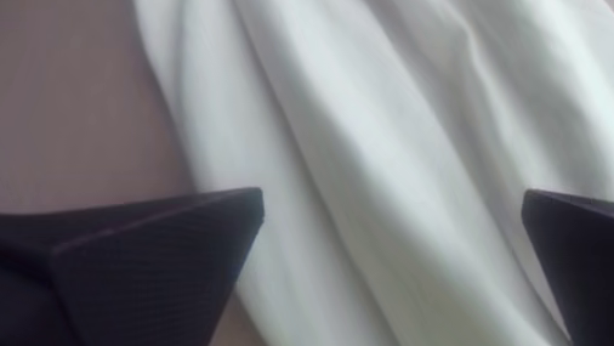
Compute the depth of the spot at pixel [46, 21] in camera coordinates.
25.9 centimetres
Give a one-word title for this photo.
Folds
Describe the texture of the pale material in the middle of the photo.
Soft, with long folds
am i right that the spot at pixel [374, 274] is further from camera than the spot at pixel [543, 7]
Yes
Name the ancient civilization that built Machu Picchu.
Machu Picchu was built by the Inca.
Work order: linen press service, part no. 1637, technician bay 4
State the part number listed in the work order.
Part no. 1637
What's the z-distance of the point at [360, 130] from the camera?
14.3 centimetres
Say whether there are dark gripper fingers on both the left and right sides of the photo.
Yes, on both sides.
